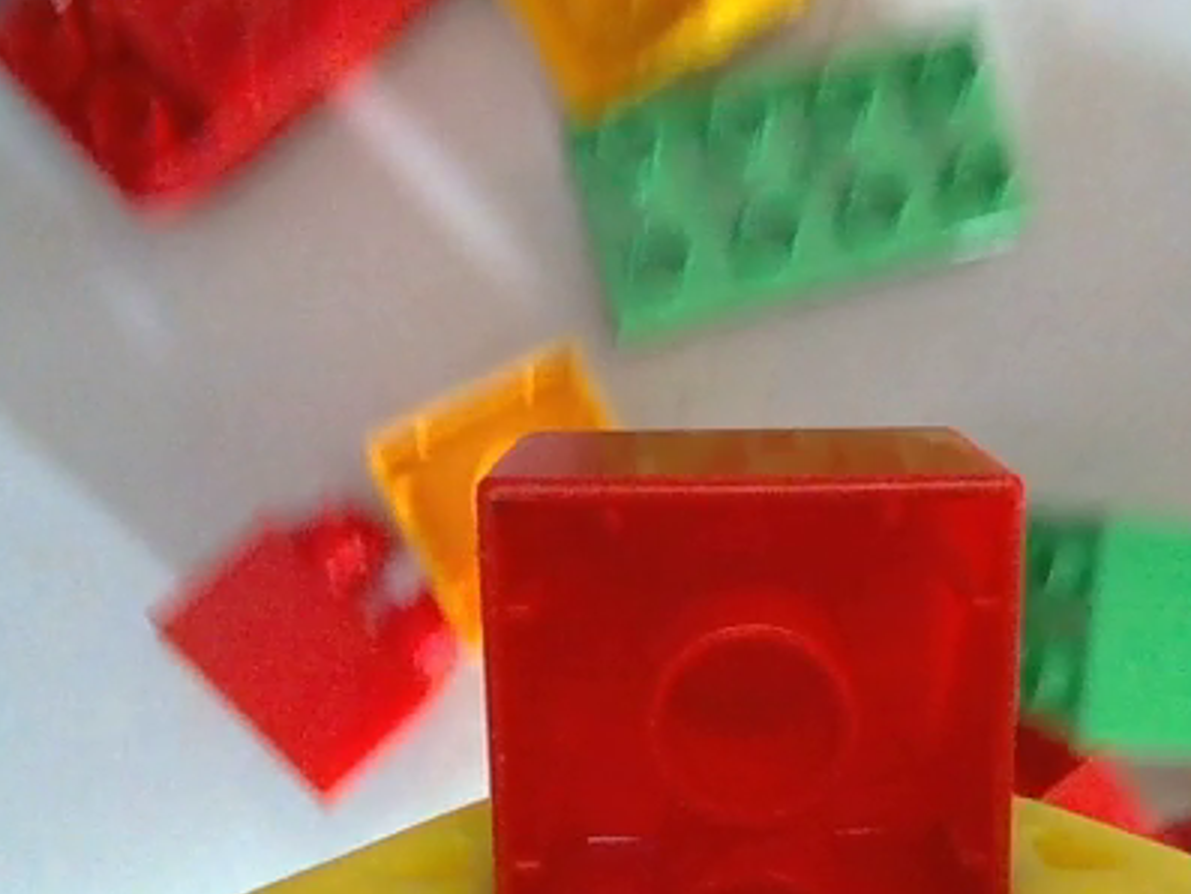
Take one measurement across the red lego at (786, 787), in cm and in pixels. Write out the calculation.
Actual size ≈ 3.2 cm
Edges: (490, 787), (1015, 787)
Apparent size = 1015 - 490 = 525 px
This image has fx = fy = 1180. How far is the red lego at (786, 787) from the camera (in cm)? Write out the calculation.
Depth = focal length × actual size / apparent size = 1180 × 3.2 / 525 = 7.2 cm
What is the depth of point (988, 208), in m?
0.169
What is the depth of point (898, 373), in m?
0.189
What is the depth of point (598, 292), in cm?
18.3
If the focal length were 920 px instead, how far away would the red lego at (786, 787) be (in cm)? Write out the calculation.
Depth = focal length × actual size / apparent size = 920 × 3.2 / 525 = 5.6 cm
